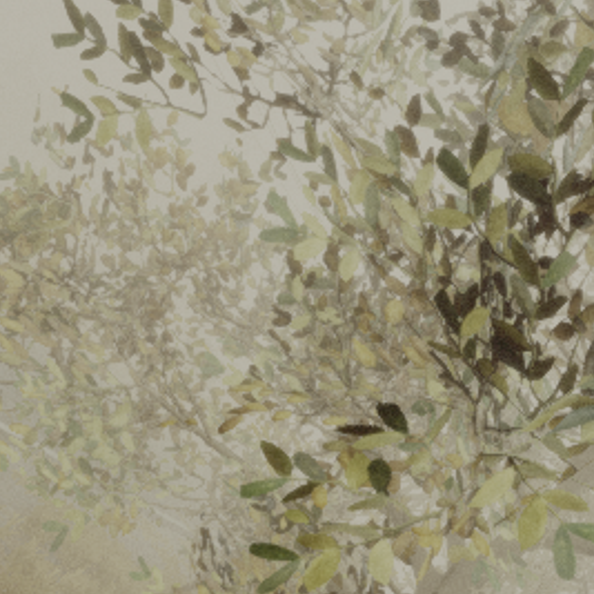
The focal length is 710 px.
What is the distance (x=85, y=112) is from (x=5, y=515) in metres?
7.87

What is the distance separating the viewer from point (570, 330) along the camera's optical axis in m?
2.32

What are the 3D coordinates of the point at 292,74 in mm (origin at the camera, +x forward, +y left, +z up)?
(3276, -23, 899)

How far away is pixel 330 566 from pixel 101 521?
12.2ft

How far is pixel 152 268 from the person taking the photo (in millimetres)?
7966

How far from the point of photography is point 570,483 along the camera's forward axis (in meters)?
7.52

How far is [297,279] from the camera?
4613 millimetres

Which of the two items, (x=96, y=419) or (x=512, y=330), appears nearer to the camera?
(x=512, y=330)

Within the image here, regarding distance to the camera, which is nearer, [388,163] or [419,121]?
[388,163]

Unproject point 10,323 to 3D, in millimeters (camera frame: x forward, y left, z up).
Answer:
(6227, 2194, -287)

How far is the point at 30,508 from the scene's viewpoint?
10981mm

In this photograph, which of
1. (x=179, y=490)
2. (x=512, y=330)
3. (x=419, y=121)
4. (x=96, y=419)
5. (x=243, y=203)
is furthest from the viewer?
(x=179, y=490)

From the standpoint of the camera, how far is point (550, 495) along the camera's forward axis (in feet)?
6.07

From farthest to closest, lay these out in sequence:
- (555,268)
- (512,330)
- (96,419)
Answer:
(96,419)
(512,330)
(555,268)

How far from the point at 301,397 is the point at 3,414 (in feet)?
36.2

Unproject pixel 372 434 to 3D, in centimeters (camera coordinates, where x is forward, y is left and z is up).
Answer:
(237, -26, -47)

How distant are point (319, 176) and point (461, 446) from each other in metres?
1.38

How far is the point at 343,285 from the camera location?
4.55 metres

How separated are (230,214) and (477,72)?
4.01 m

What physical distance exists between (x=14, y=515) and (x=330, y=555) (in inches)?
321

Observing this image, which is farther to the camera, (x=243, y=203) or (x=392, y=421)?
(x=243, y=203)

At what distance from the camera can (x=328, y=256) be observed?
180 inches

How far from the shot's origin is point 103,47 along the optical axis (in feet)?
12.6
